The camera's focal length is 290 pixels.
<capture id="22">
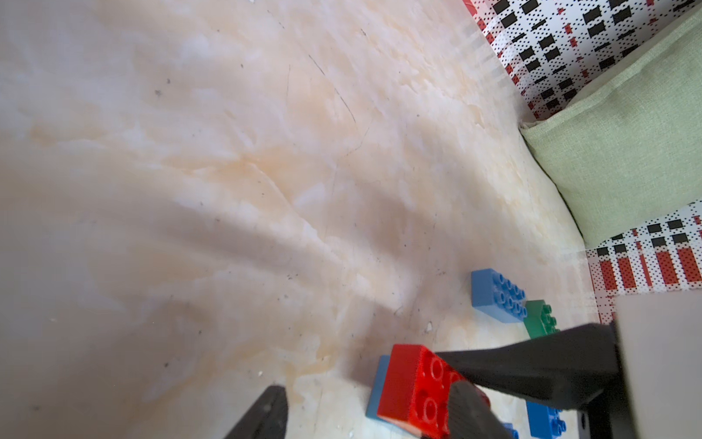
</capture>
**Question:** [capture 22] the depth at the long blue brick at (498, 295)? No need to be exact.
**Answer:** Approximately 24 cm.

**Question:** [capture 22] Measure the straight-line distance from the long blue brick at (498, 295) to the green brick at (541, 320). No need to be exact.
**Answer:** Approximately 11 cm.

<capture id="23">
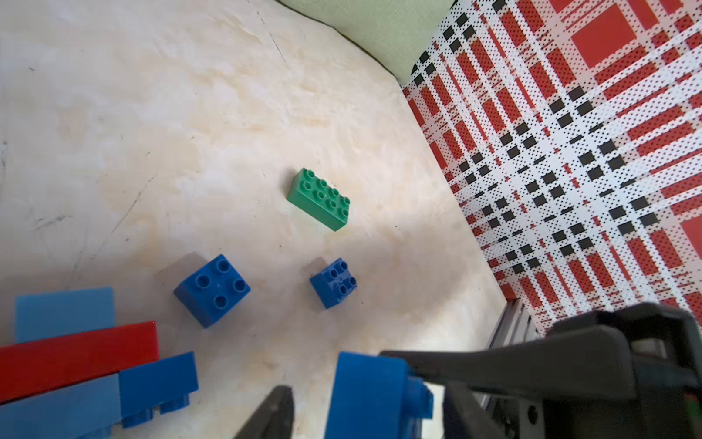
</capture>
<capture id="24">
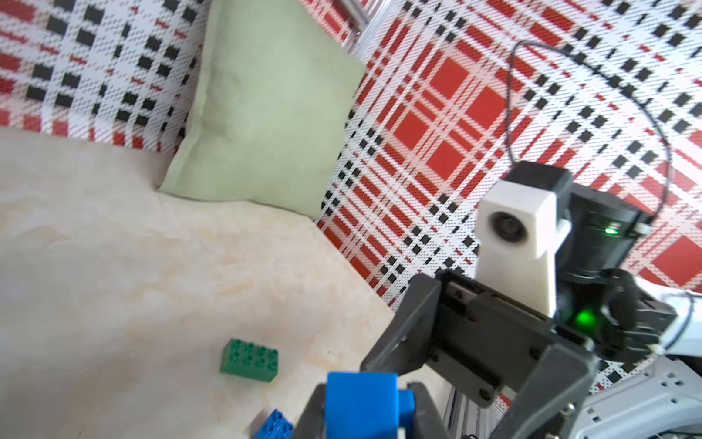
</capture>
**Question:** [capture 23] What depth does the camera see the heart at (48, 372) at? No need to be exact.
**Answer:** Approximately 12 cm.

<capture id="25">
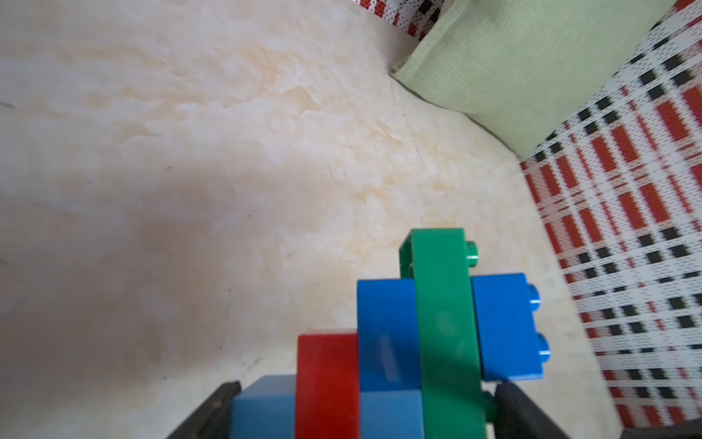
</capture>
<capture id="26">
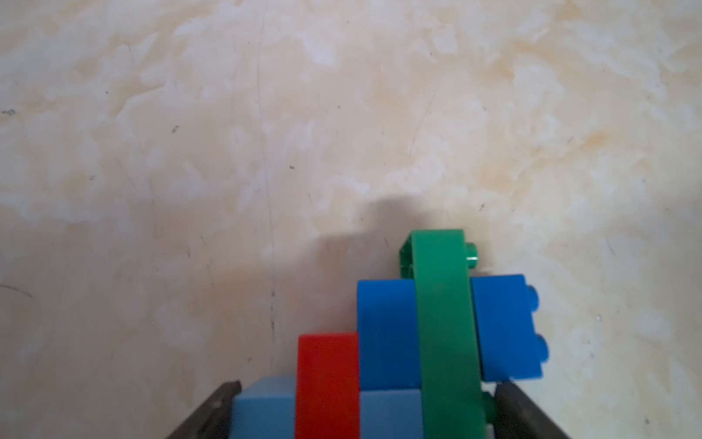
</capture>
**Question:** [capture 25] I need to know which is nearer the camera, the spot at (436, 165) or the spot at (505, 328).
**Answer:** The spot at (505, 328).

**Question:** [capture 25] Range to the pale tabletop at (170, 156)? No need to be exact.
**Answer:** Approximately 21 cm.

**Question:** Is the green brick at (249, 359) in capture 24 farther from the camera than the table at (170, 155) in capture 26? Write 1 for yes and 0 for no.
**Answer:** 1

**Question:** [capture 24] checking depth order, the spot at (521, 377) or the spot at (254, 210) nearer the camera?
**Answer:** The spot at (521, 377).

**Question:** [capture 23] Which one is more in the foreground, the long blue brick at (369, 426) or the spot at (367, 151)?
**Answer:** The long blue brick at (369, 426).

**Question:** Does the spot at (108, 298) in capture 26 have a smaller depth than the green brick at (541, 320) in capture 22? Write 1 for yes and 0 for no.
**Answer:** 1

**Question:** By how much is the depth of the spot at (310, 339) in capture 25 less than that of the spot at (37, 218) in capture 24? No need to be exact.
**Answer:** 26 cm.

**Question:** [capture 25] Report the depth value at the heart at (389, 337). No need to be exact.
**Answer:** Approximately 8 cm.

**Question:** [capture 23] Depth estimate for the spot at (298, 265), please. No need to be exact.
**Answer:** Approximately 27 cm.

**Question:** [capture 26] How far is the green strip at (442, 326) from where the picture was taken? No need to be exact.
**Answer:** Approximately 8 cm.

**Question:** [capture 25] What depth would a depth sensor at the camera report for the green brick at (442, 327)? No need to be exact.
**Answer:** Approximately 9 cm.

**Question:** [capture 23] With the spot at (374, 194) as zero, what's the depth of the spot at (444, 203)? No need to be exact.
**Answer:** Approximately 16 cm.

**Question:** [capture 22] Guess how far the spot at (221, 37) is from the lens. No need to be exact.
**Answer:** Approximately 15 cm.

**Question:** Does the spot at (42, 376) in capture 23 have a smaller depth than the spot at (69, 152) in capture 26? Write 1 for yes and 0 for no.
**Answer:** 1

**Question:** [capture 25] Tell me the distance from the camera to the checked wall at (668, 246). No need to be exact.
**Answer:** Approximately 49 cm.

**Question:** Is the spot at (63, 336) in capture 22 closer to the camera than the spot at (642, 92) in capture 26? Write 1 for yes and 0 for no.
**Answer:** 1

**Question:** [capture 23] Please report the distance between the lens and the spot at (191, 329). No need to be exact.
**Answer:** Approximately 19 cm.

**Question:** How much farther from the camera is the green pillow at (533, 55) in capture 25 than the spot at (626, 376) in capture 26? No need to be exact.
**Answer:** 27 cm.

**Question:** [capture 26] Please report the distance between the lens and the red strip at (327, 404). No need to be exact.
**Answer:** Approximately 8 cm.

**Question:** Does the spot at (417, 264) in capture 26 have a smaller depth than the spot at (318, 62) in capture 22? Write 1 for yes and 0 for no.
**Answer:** 1

